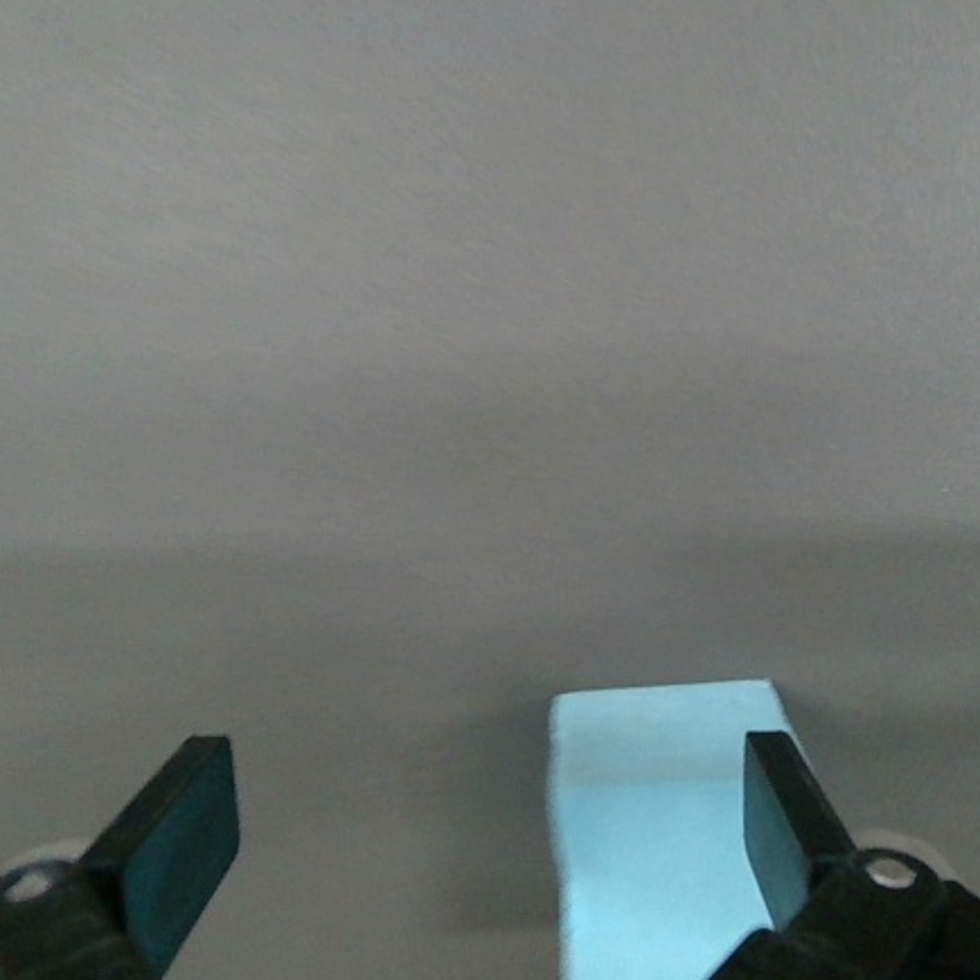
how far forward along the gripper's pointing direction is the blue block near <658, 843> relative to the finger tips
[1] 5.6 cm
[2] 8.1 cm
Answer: 1
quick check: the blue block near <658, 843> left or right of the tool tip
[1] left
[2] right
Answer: 2
